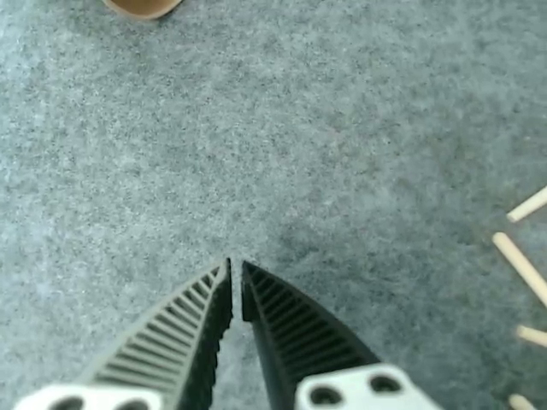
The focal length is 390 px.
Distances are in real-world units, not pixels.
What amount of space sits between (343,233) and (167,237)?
7.8cm

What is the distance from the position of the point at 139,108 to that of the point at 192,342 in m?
0.133

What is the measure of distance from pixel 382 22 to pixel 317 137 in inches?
2.55

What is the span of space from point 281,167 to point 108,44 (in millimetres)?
109

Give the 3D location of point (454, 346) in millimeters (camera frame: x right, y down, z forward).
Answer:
(73, 57, 156)

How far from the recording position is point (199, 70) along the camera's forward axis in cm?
18.8

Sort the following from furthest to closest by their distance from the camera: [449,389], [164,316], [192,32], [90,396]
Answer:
[192,32]
[449,389]
[164,316]
[90,396]

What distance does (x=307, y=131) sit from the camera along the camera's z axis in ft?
0.581

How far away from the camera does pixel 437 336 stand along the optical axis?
0.157 m

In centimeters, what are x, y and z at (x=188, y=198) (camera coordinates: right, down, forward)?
(-3.8, -0.3, 17.6)

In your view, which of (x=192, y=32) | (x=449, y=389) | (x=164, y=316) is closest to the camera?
(x=164, y=316)

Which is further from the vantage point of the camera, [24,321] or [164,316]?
[24,321]

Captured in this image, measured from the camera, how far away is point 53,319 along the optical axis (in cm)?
17.1

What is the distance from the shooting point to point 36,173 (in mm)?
185

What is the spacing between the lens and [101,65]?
193 mm

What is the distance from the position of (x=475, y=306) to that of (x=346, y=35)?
13.4 cm

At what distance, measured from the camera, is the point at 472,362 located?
6.05 inches

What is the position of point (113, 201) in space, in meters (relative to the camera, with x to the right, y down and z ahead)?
(-0.074, -0.002, 0.179)

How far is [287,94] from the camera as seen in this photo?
0.182 metres

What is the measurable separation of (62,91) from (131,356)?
157 mm

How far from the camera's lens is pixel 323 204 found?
0.559 ft

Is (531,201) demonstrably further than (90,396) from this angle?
Yes
